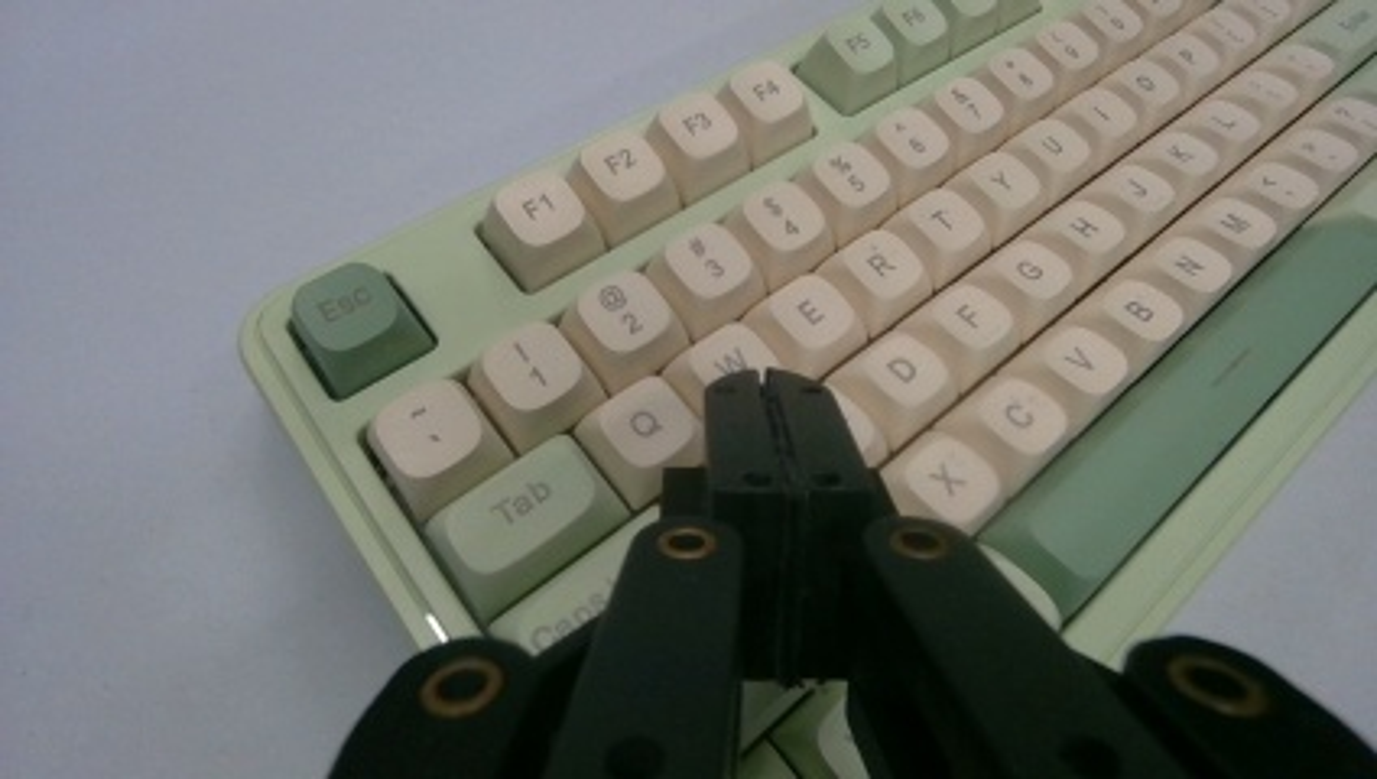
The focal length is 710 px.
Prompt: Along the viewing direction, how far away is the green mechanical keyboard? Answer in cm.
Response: Roughly 14.3 centimetres.

